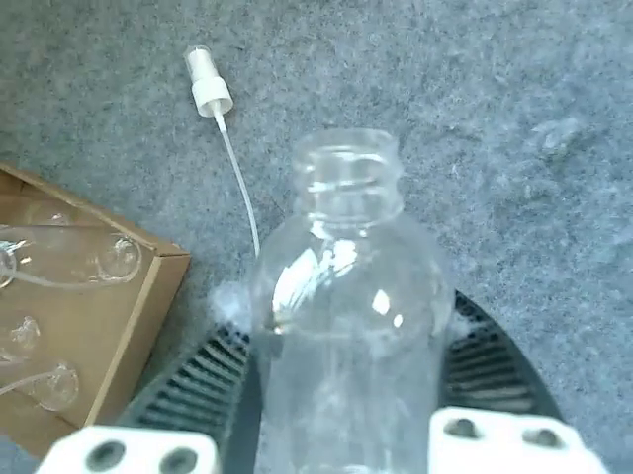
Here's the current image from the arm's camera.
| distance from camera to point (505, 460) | 7.0 cm |
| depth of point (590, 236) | 25.1 cm |
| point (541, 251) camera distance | 25.7 cm |
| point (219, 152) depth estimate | 30.5 cm |
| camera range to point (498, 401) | 8.6 cm |
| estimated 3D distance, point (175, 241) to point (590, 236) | 25.8 cm |
